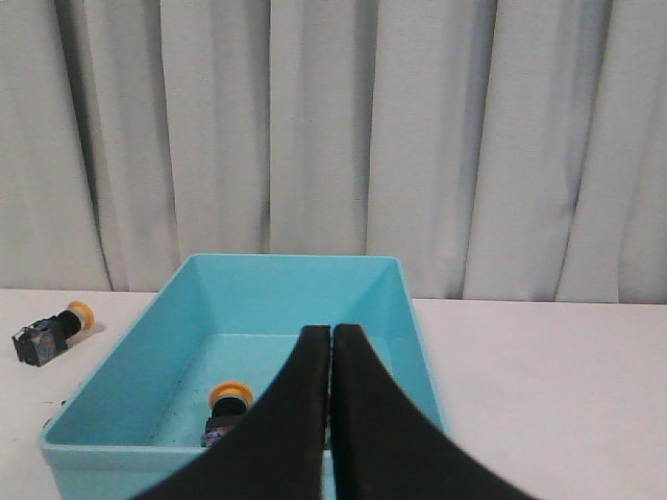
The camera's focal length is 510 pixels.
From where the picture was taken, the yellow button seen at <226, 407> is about 428 mm away.
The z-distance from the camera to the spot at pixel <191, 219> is 665 mm.
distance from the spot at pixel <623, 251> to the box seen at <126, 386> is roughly 606 mm
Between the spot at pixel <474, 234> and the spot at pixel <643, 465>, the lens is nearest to the spot at pixel <643, 465>.
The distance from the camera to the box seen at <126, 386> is 398 mm.
